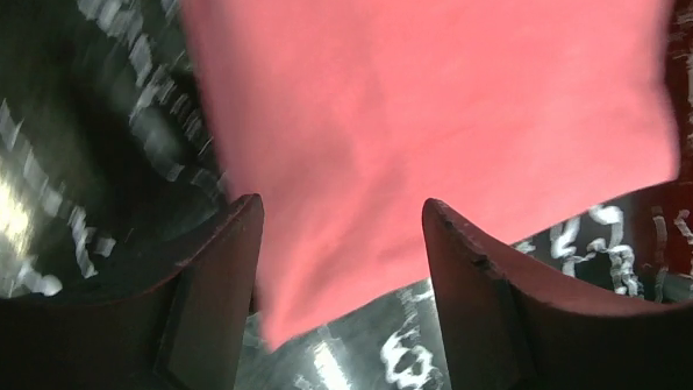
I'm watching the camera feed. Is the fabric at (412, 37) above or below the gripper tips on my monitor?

In the picture, the fabric at (412, 37) is above the gripper tips.

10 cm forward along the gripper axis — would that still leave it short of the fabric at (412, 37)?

no

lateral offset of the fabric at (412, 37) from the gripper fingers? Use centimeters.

2.7 cm right, more or less.

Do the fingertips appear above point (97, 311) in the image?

Yes.

